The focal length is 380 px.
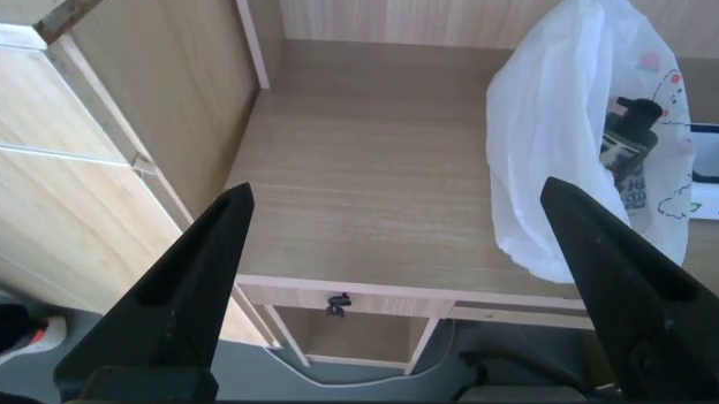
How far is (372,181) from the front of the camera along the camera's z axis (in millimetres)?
501

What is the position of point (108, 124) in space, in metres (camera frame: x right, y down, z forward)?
(-0.226, -0.069, 0.343)

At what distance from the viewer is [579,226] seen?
108 mm

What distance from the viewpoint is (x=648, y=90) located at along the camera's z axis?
1.569ft

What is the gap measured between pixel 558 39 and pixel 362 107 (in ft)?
0.900

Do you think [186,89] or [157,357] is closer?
[157,357]

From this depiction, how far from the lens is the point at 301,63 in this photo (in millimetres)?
646

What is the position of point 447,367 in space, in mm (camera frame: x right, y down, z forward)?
(233, 443, 1010)

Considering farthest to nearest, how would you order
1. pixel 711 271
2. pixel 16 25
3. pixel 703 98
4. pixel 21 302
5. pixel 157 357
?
pixel 21 302
pixel 703 98
pixel 711 271
pixel 16 25
pixel 157 357

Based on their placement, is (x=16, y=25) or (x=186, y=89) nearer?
(x=16, y=25)

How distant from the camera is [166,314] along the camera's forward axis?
0.078 metres

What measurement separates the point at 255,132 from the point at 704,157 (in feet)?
1.877

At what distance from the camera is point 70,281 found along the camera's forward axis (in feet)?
2.506

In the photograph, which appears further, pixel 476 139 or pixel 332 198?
pixel 476 139

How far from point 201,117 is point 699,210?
616mm

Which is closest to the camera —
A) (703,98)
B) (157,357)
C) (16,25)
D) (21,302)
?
(157,357)

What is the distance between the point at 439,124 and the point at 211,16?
1.089 feet

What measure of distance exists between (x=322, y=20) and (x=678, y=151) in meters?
0.537

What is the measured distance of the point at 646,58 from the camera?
475 millimetres

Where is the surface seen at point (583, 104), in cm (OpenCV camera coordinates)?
(20.0, -8.7, 34.3)

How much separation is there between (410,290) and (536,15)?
1.636 ft

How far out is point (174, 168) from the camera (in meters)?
0.435

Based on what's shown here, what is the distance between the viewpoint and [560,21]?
16.16 inches
